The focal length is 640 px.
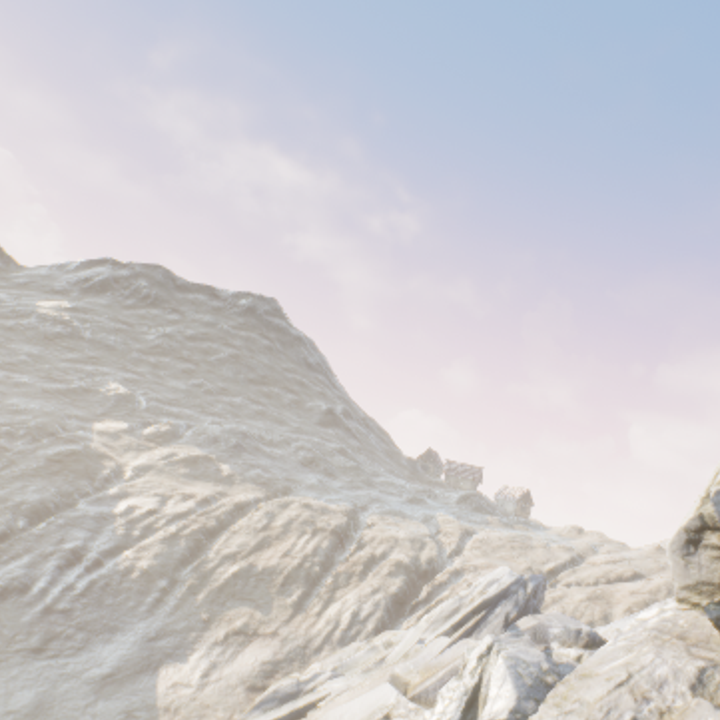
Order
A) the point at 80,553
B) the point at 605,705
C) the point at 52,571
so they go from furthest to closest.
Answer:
the point at 80,553, the point at 52,571, the point at 605,705

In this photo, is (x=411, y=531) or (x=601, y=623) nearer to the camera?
(x=601, y=623)

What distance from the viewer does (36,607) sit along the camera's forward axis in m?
39.6

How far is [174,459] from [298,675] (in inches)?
1303

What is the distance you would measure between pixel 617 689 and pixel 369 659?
17.8m

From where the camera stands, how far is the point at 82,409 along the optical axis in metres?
72.8

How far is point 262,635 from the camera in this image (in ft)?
134

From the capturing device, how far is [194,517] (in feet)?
176

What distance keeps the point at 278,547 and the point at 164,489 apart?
13185 millimetres

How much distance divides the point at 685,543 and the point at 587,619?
17.4 meters

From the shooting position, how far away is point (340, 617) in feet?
140

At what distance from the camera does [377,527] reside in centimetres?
5759

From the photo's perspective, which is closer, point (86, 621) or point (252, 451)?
point (86, 621)

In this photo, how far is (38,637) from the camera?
37.4m

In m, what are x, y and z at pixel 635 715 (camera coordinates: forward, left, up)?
(20.39, -9.32, -11.99)

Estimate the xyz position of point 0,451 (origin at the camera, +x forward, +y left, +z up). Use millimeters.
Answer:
(56283, 28579, -7578)

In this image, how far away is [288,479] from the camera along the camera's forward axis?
230ft

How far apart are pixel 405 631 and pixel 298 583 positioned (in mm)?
9957

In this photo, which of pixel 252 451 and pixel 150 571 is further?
pixel 252 451

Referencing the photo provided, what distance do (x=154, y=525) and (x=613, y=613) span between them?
1343 inches

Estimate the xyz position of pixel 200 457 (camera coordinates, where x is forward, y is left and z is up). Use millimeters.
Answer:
(66822, 15452, -9962)

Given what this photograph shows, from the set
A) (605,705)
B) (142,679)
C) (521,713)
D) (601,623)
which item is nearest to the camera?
(605,705)

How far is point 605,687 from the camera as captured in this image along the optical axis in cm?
2209
